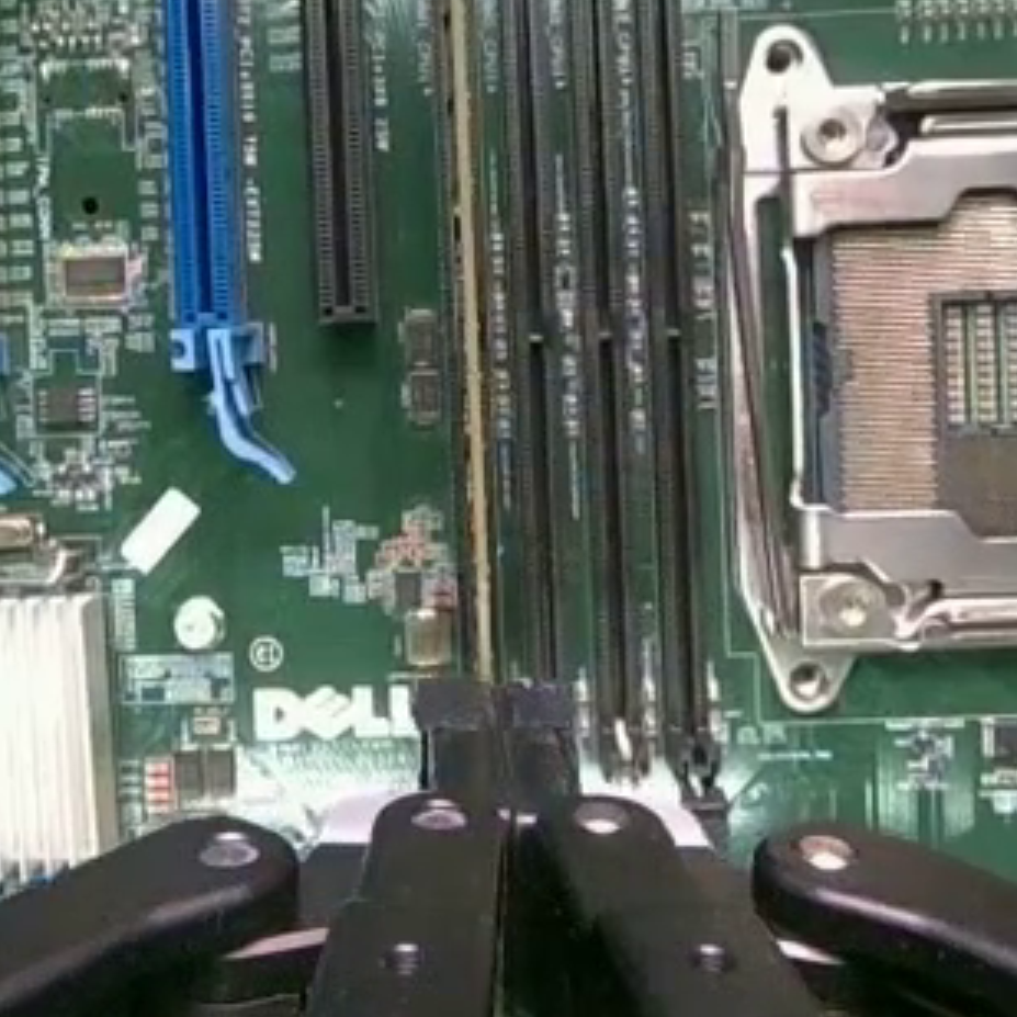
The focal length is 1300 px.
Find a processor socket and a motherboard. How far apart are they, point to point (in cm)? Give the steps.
Processor socket: at (985, 350), depth ≈ 19.4 cm
Motherboard: at (495, 136), depth ≈ 19.8 cm
Offset in the image plane ≈ 8.0 cm
Depth offset = 19.8 - 19.4 = 0.4 cm
Total distance = √(offset in the image plane² + depth offset²) = √(8.0² + 0.4²) = 8.0 cm
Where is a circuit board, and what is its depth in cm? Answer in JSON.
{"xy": [274, 613], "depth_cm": 20.1}
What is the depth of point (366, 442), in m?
0.200
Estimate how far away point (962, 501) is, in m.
0.193
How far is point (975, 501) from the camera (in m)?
0.193
